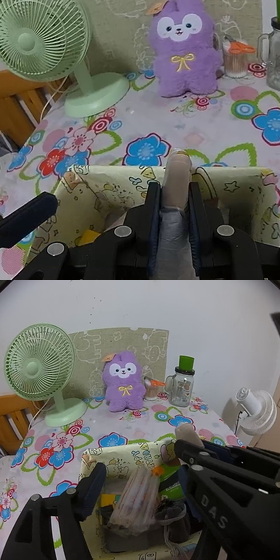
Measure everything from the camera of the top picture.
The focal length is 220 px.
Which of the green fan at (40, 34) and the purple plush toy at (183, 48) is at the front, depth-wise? the green fan
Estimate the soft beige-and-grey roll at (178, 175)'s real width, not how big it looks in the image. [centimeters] 1.3 centimeters
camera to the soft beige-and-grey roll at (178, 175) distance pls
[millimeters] 112 millimeters
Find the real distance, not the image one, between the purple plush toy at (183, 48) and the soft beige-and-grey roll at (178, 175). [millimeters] 330 millimeters
